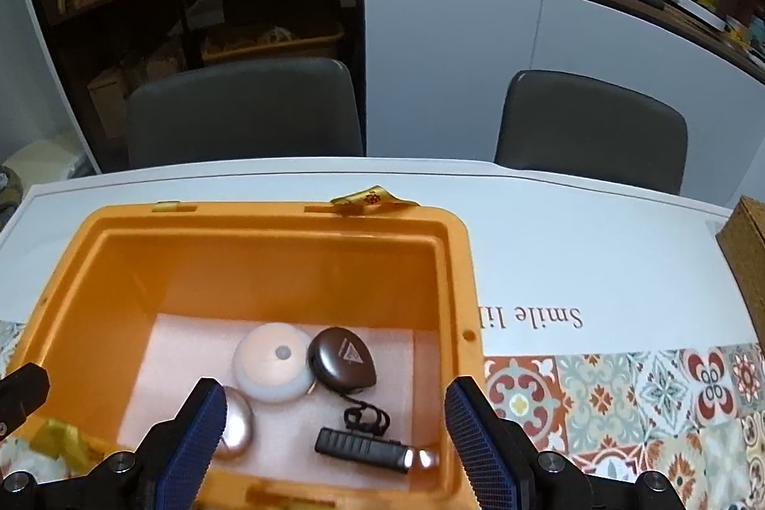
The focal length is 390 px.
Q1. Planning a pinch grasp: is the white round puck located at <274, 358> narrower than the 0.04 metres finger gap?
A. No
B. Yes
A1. A

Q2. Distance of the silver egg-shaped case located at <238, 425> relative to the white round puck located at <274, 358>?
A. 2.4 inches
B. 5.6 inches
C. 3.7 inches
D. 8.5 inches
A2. A

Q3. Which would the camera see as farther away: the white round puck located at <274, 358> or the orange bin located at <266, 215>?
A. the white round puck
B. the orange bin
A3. A

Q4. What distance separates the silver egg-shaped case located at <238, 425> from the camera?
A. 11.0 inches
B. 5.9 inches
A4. A

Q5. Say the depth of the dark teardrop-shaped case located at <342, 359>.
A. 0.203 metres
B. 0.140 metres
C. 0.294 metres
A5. C

